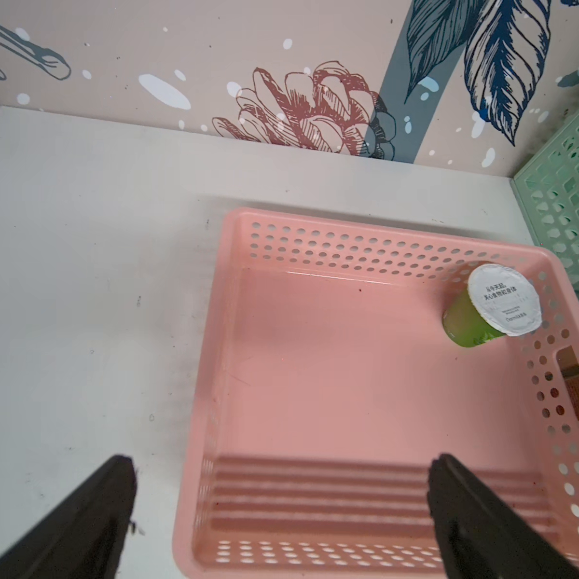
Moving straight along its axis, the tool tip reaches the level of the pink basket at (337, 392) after 17.6 cm.
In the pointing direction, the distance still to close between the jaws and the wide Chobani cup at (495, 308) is 20.0 cm.
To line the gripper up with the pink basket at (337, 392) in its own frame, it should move 5.4 cm right and 14.5 cm down.
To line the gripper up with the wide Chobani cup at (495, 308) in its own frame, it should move 20.0 cm right and 7.0 cm down.
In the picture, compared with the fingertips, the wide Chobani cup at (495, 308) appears higher.
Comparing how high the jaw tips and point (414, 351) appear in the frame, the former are lower.
